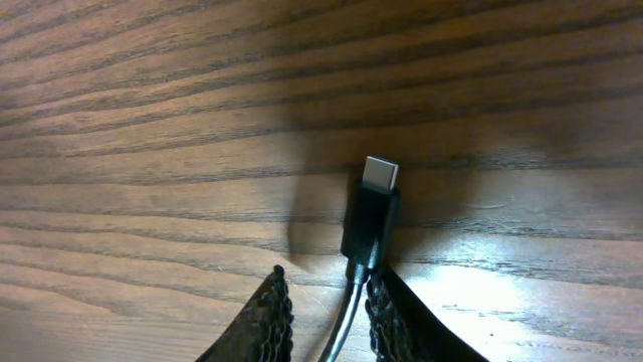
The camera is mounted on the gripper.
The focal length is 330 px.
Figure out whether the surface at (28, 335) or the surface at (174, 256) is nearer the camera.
Of the surface at (174, 256) and the surface at (28, 335), the shallower in depth is the surface at (174, 256).
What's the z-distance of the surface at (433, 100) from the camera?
The surface at (433, 100) lies at roughly 7.3 centimetres from the camera.
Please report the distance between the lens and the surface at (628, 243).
The surface at (628, 243) has a depth from the camera of 7.4 centimetres.
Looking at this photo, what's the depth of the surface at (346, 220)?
The camera sees the surface at (346, 220) at a depth of 9.1 centimetres.
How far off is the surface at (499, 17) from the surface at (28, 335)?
The Euclidean distance from the surface at (28, 335) to the surface at (499, 17) measures 27.6 centimetres.
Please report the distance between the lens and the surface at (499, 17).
The surface at (499, 17) has a depth from the camera of 6.3 centimetres.
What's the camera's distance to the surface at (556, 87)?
From the lens, the surface at (556, 87) is about 6.5 centimetres away.
